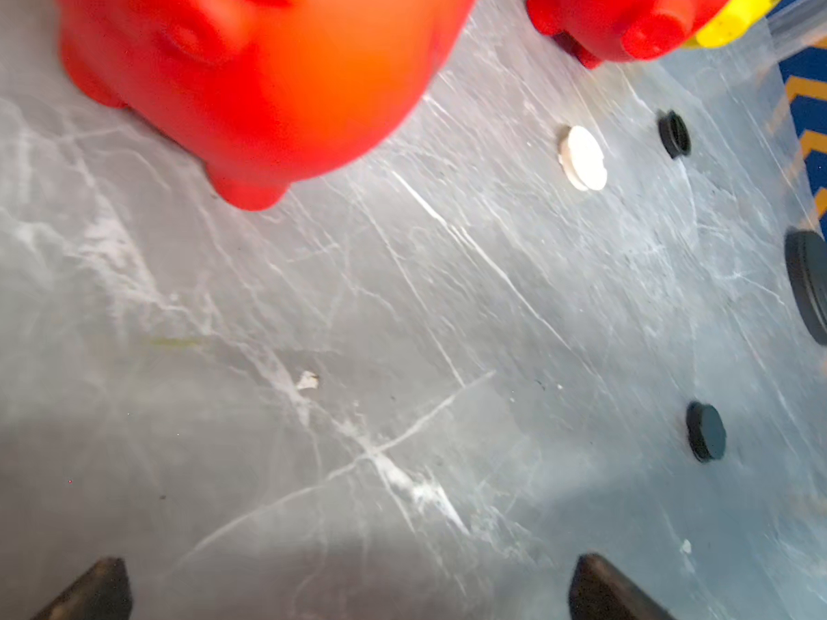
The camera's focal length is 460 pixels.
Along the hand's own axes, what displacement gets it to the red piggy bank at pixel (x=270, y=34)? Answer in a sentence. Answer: The displacement from the fingertips to the red piggy bank at pixel (x=270, y=34) in the end-effector frame is 1.5 cm left, 9.4 cm up and 3.4 cm forward.
